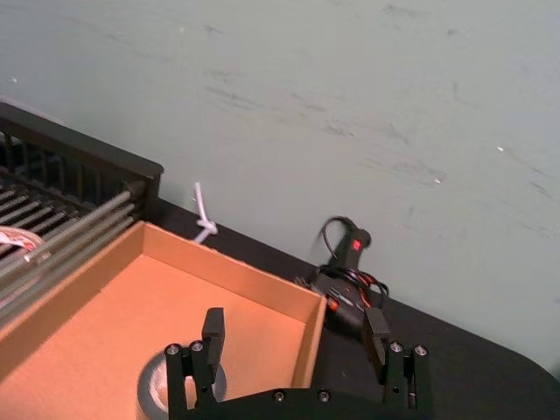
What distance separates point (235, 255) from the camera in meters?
0.402

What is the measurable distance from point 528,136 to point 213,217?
13.88 inches

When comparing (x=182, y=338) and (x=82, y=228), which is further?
(x=182, y=338)

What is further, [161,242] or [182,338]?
[161,242]

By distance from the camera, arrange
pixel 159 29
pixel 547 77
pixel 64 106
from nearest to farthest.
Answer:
pixel 547 77
pixel 159 29
pixel 64 106

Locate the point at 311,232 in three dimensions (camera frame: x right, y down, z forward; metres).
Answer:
(0.036, 0.021, 0.420)

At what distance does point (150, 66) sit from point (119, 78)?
4.8cm

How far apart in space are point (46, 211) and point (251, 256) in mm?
223

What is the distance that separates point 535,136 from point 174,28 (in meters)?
0.372

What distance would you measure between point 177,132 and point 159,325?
0.229 m

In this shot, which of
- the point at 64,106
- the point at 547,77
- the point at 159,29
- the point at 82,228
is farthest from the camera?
the point at 64,106

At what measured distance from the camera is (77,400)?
0.755ft

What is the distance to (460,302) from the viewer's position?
15.93 inches

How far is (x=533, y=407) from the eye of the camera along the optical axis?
1.109ft

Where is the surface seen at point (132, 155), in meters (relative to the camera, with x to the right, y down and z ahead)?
(-0.153, -0.061, 0.351)

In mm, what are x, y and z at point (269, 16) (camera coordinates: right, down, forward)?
(-12, -193, 331)

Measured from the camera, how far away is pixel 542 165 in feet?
1.050

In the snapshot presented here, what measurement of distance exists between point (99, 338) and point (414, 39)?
1.207 feet

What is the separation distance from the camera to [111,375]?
249 mm

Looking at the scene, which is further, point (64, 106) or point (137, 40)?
point (64, 106)

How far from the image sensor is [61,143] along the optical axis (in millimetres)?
337

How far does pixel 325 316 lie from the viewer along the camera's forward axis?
34.7 centimetres

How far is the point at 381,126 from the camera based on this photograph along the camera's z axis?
34.4cm
